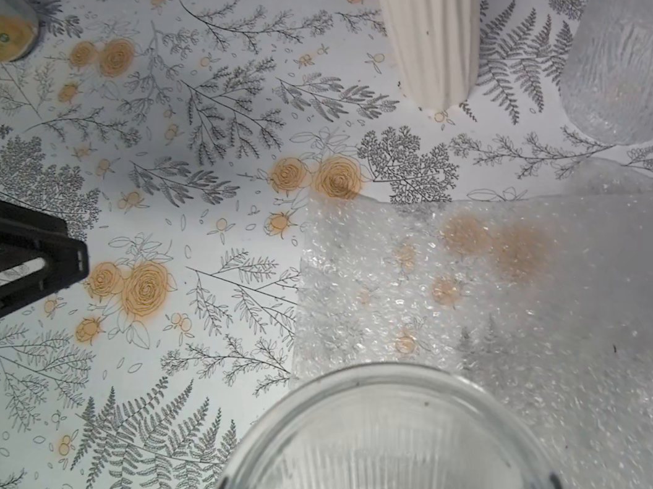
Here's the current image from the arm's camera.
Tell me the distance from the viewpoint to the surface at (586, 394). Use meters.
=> 0.229 m
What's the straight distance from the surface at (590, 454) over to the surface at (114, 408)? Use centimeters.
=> 33.2 cm
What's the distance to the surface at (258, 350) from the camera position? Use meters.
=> 0.308 m
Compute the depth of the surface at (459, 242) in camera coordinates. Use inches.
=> 11.1 in
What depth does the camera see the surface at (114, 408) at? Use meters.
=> 0.333 m
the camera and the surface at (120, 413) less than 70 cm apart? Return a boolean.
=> True
